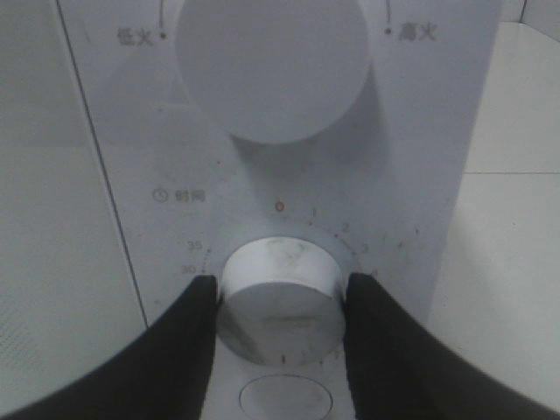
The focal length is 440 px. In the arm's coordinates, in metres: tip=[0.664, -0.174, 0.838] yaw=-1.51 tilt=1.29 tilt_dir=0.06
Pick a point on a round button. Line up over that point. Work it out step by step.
Round button: pixel (284, 402)
Where the gripper would land: (280, 306)
Offset right in the image ~ 0.002 m
Offset up in the image ~ 0.009 m, ignoring height (the point only appears below the landing spot because of the viewpoint)
Image right, in the arm's axes = (cos(yaw), sin(yaw)) = (cos(-1.51), sin(-1.51)) = (0.061, -0.998)
Image up, in the arm's axes = (-sin(yaw), cos(yaw)) = (0.998, 0.061)
Move = offset right * image right + offset up * image up = 0.002 * (0.061, -0.998) + 0.009 * (0.998, 0.061) = (0.009, -0.001) m
Target = tip + move = (0.664, -0.174) + (0.009, -0.001) = (0.673, -0.175) m
Length of the move = sqrt(0.009**2 + (-0.001)**2) = 0.009 m
Lined up already (within 0.02 m)? 0.009 < 0.02, so yes
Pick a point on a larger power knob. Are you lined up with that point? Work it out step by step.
Larger power knob: pixel (273, 66)
Where the gripper would land: (280, 306)
Offset right in the image ~ -0.002 m
Offset up in the image ~ 0.004 m
Image right, in the arm's axes = (cos(yaw), sin(yaw)) = (cos(-1.51), sin(-1.51)) = (0.061, -0.998)
Image up, in the arm's axes = (-sin(yaw), cos(yaw)) = (0.998, 0.061)
Move = offset right * image right + offset up * image up = -0.002 * (0.061, -0.998) + 0.004 * (0.998, 0.061) = (0.004, 0.002) m
Target = tip + move = (0.664, -0.174) + (0.004, 0.002) = (0.668, -0.172) m
Length of the move = sqrt(0.004**2 + 0.002**2) = 0.004 m
Lined up (within 0.02 m)? 0.004 < 0.02, so yes
